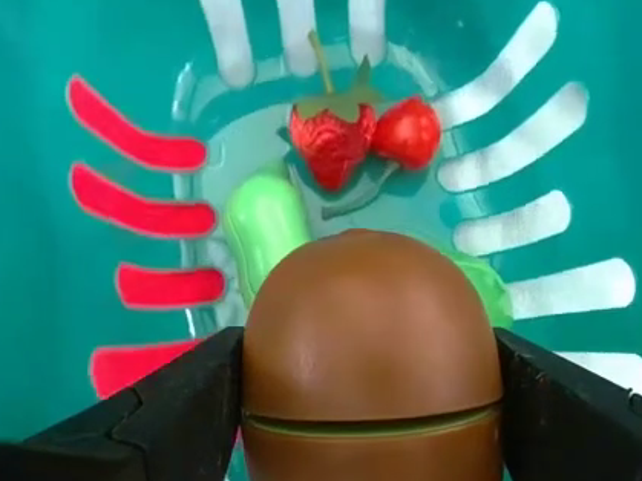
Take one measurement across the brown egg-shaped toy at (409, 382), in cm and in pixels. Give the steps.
Physical size ≈ 4.5 cm
Edges: (244, 382), (500, 382)
Apparent size = 500 - 244 = 256 px
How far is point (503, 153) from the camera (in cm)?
18.3
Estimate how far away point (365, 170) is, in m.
0.187
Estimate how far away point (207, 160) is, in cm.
18.6
